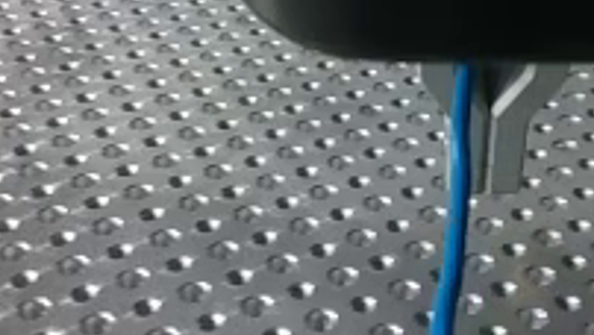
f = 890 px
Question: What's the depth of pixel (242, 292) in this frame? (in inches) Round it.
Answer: Roughly 11 inches from the viewpoint.

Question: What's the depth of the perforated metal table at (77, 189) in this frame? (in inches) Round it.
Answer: Roughly 13 inches from the viewpoint.

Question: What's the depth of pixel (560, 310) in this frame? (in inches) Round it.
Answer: Roughly 11 inches from the viewpoint.

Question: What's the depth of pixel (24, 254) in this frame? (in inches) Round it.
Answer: Roughly 12 inches from the viewpoint.

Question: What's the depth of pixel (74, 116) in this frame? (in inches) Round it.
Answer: Roughly 14 inches from the viewpoint.

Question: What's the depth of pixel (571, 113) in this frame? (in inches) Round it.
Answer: Roughly 14 inches from the viewpoint.

